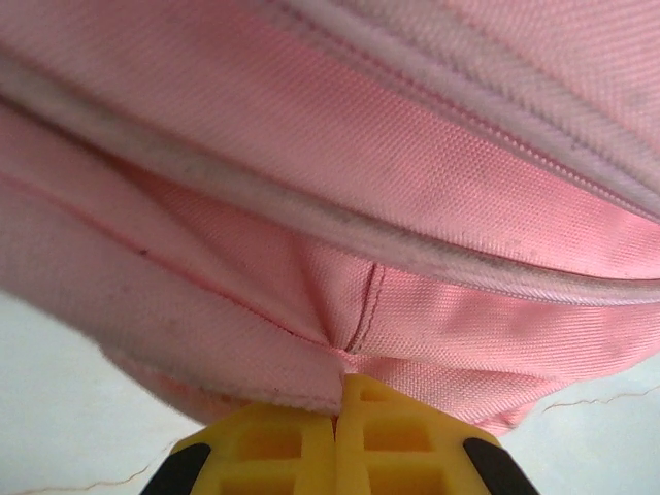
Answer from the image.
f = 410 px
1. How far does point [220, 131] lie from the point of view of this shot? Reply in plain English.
Measured from the camera, point [220, 131] is 0.069m away.
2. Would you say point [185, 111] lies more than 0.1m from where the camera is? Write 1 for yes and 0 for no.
0
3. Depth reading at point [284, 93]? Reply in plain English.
The estimated depth of point [284, 93] from the camera is 0.067m.
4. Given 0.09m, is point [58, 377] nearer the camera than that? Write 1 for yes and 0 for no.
0
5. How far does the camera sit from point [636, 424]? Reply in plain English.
Relative to the camera, point [636, 424] sits at a depth of 0.248m.
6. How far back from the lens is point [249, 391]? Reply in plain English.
From where the picture was taken, point [249, 391] is about 0.068m away.
